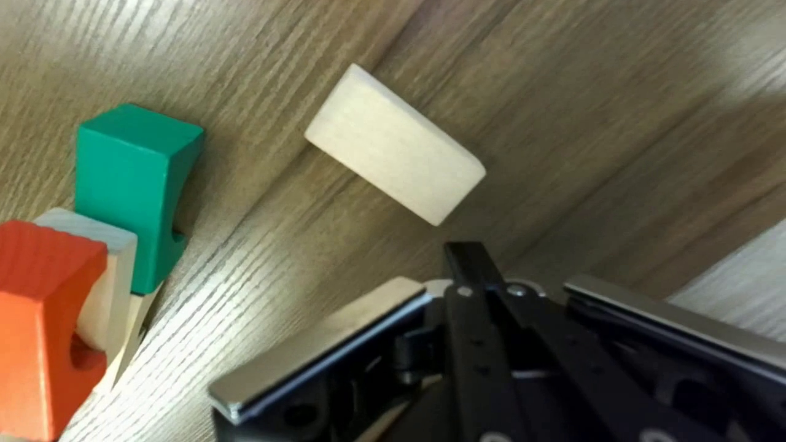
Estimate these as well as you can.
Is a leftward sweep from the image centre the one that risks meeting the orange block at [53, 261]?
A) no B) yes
B
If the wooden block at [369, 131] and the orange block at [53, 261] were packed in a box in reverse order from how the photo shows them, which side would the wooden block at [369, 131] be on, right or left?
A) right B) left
B
